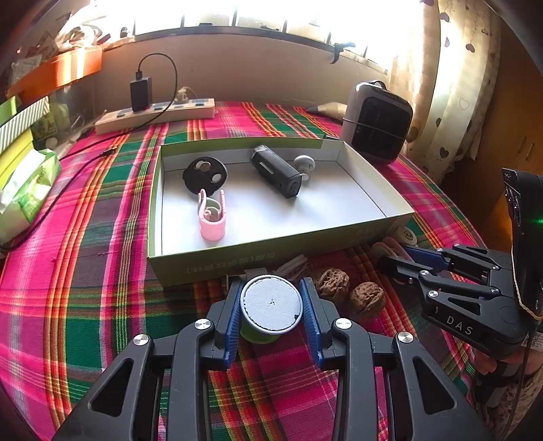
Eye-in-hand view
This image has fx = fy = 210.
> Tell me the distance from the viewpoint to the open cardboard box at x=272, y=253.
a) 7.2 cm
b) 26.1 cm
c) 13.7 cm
c)
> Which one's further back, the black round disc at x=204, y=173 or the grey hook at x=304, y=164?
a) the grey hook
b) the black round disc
a)
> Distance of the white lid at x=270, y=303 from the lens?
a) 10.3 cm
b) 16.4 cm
a)
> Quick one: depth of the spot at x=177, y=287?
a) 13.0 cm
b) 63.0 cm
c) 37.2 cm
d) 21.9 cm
a)
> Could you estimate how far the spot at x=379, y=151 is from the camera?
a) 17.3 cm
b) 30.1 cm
b)
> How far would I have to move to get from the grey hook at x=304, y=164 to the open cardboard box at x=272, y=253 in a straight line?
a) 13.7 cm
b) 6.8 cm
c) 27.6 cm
a)
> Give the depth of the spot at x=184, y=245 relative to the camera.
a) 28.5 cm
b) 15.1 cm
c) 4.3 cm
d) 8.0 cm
b)
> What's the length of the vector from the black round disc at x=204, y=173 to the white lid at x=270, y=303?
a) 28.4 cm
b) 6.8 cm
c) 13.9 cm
c)
